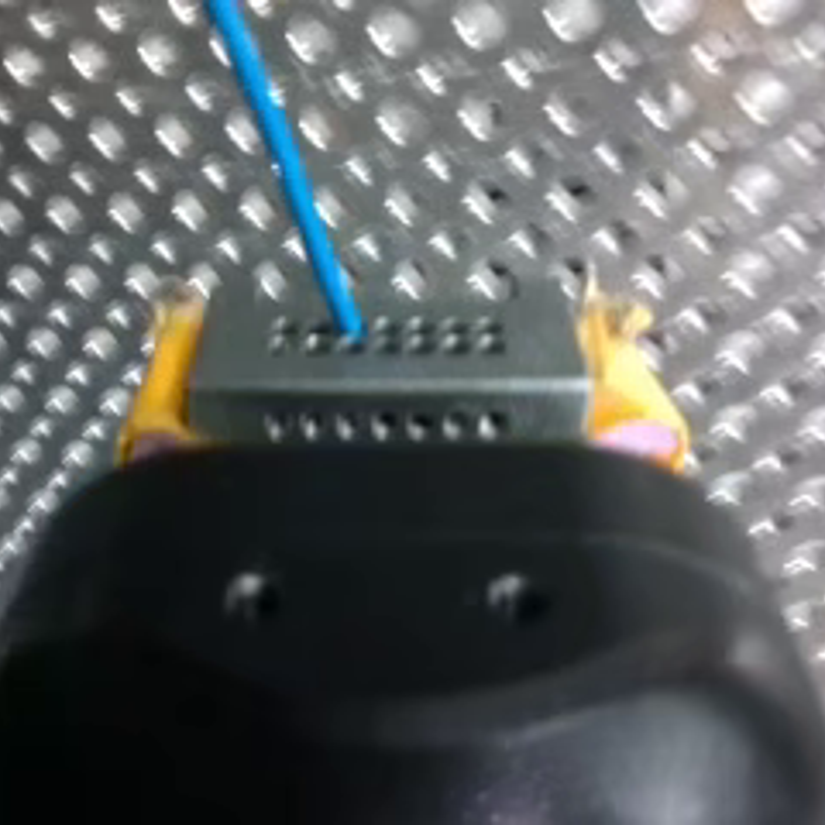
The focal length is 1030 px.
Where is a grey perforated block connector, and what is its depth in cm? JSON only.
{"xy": [462, 369], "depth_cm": 12.1}
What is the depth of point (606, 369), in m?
0.130
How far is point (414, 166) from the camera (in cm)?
25.0
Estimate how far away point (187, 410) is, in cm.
12.3
